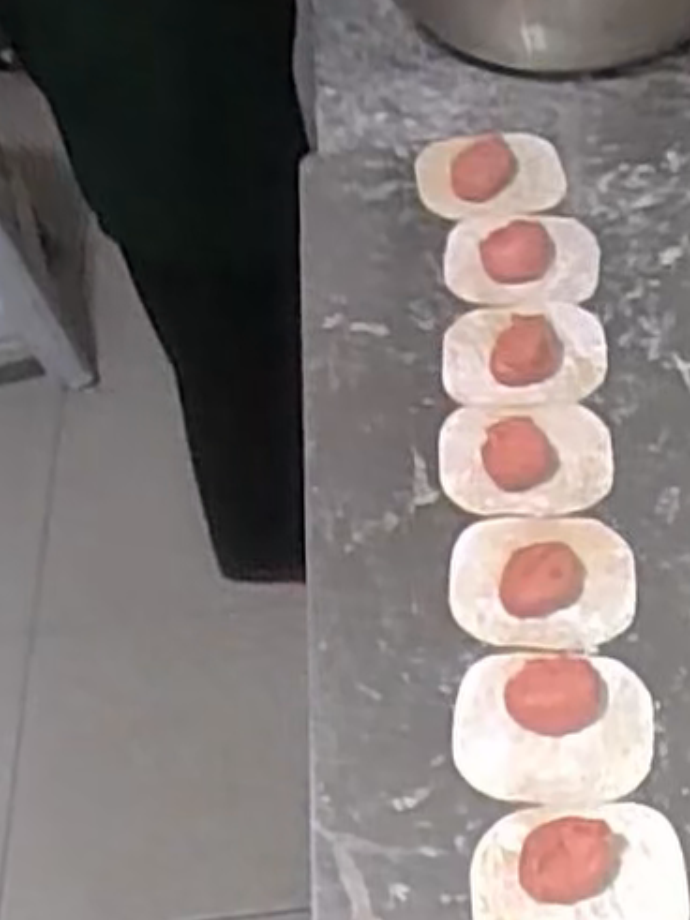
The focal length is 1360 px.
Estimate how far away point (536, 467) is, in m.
0.66
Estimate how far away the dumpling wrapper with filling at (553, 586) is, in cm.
61.8
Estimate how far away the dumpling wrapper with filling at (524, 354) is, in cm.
70.7
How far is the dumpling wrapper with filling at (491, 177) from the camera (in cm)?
79.2
